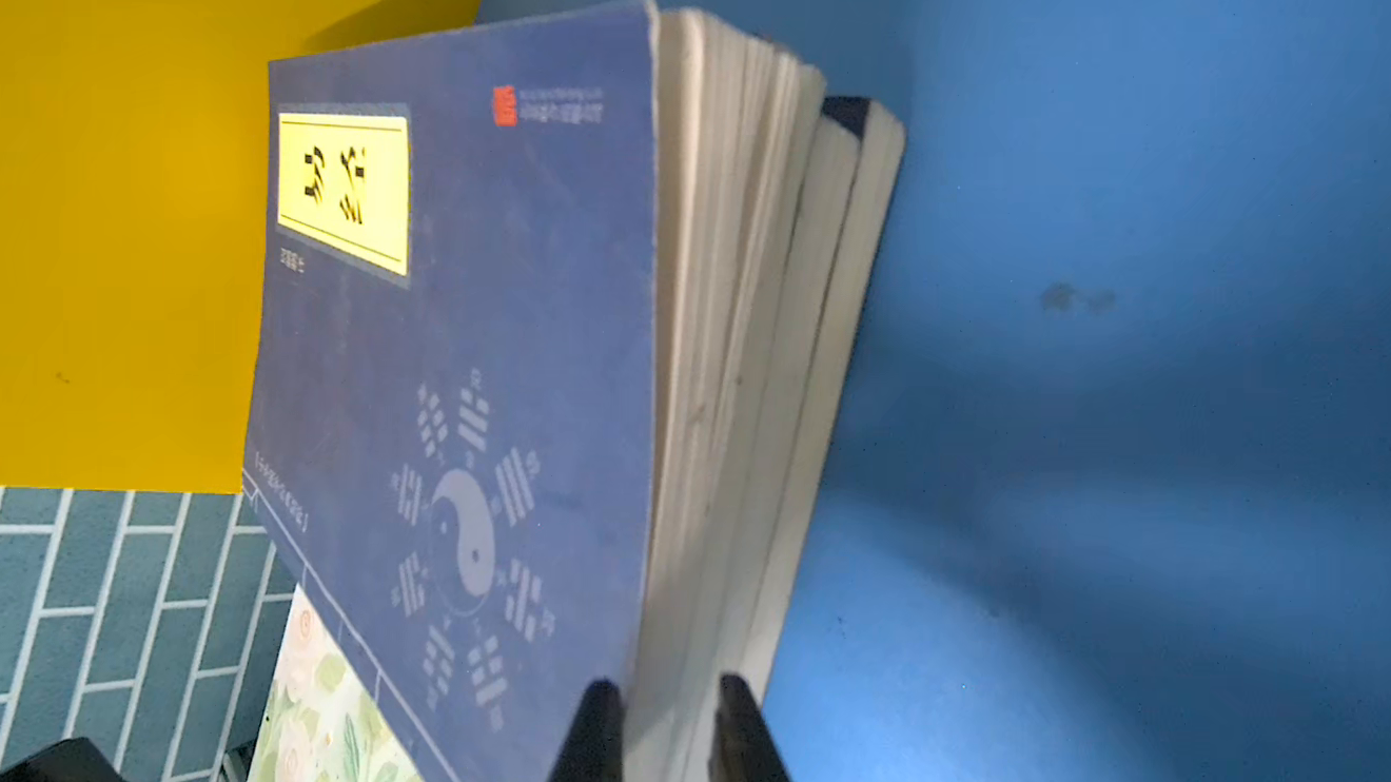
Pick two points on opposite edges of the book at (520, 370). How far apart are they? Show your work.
Real size ~ 13.4 cm
Opposite edges: (419, 776), (612, 4)
Size in pixels = sqrt((612 - 419)**2 + (776 - 4)**2) = 796 px
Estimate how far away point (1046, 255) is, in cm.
11.2
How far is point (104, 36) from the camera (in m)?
0.196
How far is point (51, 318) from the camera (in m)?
0.198
